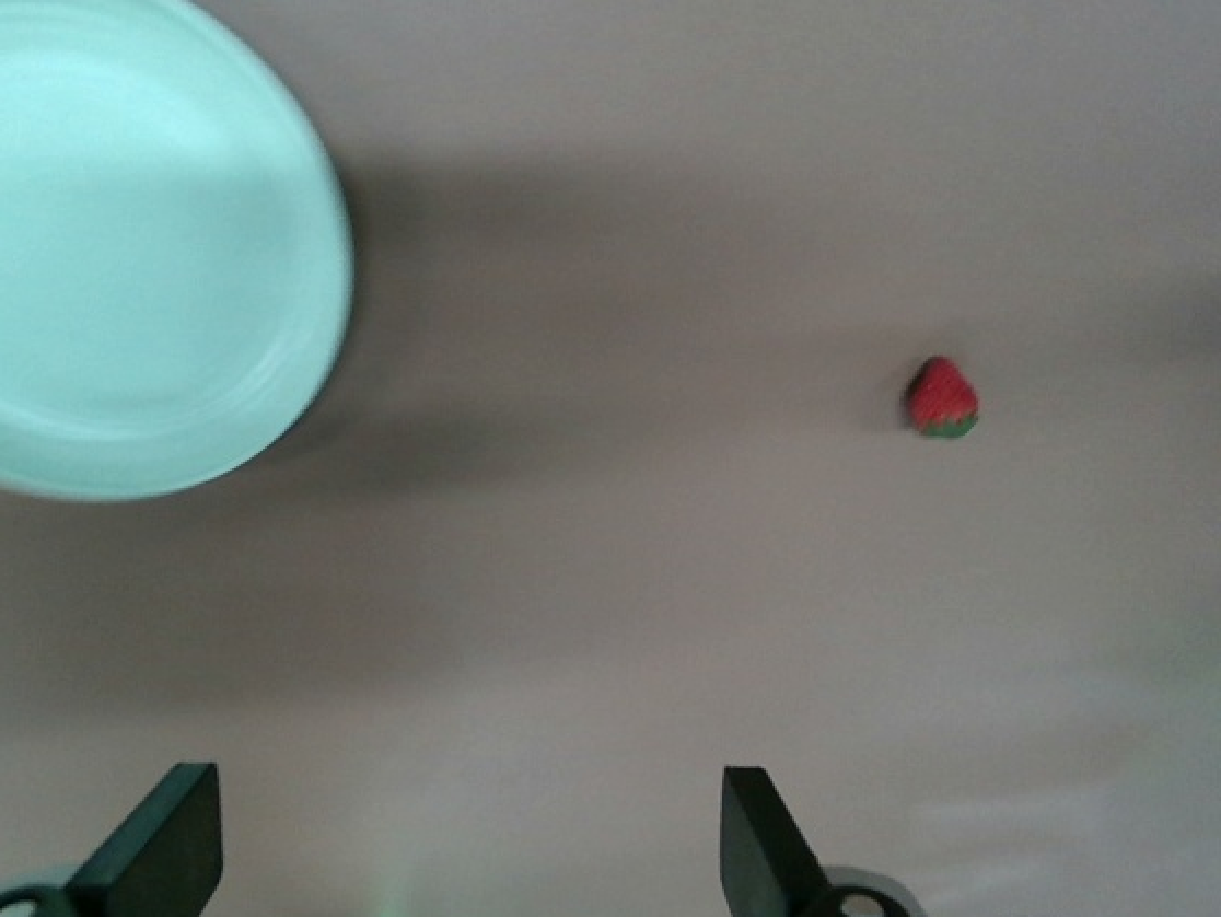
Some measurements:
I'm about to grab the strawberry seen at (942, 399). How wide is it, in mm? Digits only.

36

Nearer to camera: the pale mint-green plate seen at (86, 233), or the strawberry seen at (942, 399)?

pale mint-green plate

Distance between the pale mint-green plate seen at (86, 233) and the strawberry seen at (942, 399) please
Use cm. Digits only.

38.0

